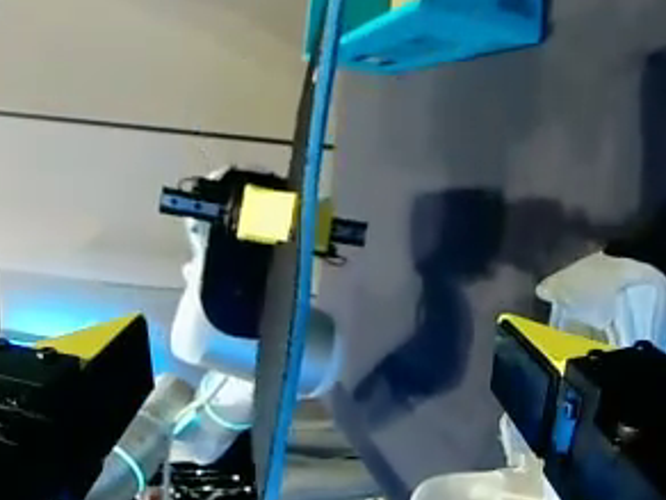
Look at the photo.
Q: What is the distance between the surface at (418, 355) and the surface at (147, 154), measured point to point? (in centimeters) Use a full sentence.
A: The distance separating the surface at (418, 355) and the surface at (147, 154) is roughly 127.9cm.
Q: How long would a straight line from the surface at (423, 302) to the surface at (498, 476) be? (in centimeters) Use a full sentence.
A: Measured point to point, the surface at (423, 302) and the surface at (498, 476) are 34.0cm apart.
Q: Please compare the surface at (423, 302) and the surface at (236, 33) and say which is nearer to the camera. Use a full sentence.
A: Looking at the surface at (423, 302) and the surface at (236, 33), the camera sits closer to the surface at (423, 302).
Q: Distance between the surface at (530, 21) and the surface at (160, 343) please
(in centimeters) Use a full sentence.
A: In the real scene, the surface at (530, 21) and the surface at (160, 343) are separated by 200.9cm, point to point.
Q: Which is further into the scene, the surface at (147, 154) or the surface at (160, 343)? Use a full sentence.
A: Between the surface at (147, 154) and the surface at (160, 343), the one lying at greater depth is the surface at (160, 343).
Q: Camera distance of the surface at (418, 355)? (in centimeters) Use a full sentence.
A: The surface at (418, 355) lies at roughly 63.2cm from the camera.
Q: Farther one, the surface at (530, 21) or the surface at (498, 476)? Use a full sentence.
A: Of the surface at (530, 21) and the surface at (498, 476), the one sitting further away is the surface at (530, 21).
